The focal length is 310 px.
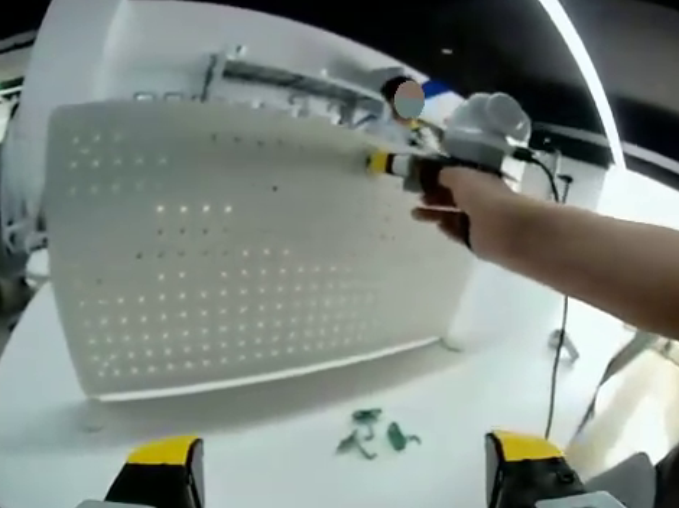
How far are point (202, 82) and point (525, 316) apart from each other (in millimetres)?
2823

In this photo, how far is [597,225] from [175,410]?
492 millimetres

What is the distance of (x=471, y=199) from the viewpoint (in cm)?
23.8

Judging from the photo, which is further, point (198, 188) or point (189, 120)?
point (198, 188)

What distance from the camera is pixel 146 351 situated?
31.8cm

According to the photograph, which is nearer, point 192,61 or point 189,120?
point 189,120

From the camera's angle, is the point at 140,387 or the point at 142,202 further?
the point at 140,387

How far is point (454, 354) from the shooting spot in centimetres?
59.8

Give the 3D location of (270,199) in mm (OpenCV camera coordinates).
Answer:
(-80, -65, 352)

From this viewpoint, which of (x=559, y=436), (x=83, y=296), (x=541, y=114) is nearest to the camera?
(x=83, y=296)

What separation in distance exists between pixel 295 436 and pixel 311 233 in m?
0.263

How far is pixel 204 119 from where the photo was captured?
0.280m

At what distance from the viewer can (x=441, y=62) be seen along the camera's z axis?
2964 mm

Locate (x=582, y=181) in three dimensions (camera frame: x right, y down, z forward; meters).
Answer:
(4.222, -1.457, 4.038)

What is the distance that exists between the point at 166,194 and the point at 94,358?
8.95 inches

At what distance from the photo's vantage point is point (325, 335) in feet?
1.535

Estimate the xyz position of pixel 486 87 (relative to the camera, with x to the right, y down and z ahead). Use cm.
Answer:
(189.7, -227.7, 330.5)

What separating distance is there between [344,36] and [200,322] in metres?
3.344

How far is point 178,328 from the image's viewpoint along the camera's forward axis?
1.102 ft

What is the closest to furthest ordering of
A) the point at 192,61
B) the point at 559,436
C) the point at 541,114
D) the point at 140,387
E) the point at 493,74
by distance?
the point at 140,387 → the point at 559,436 → the point at 192,61 → the point at 493,74 → the point at 541,114

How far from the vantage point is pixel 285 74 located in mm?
2142

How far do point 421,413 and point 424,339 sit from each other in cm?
22.4

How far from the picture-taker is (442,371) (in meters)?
0.529
